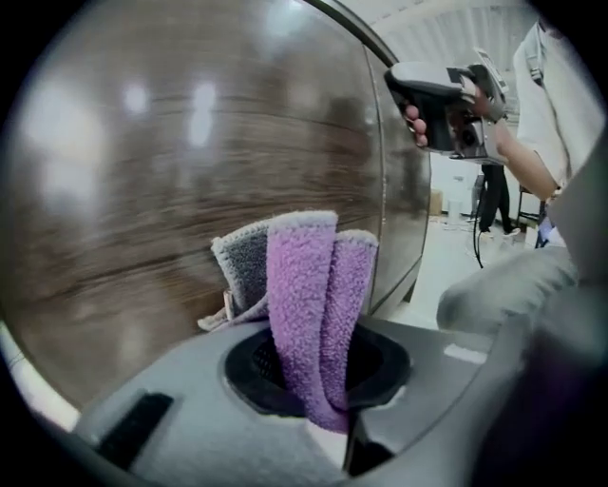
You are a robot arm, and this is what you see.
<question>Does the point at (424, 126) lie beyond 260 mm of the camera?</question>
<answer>nope</answer>
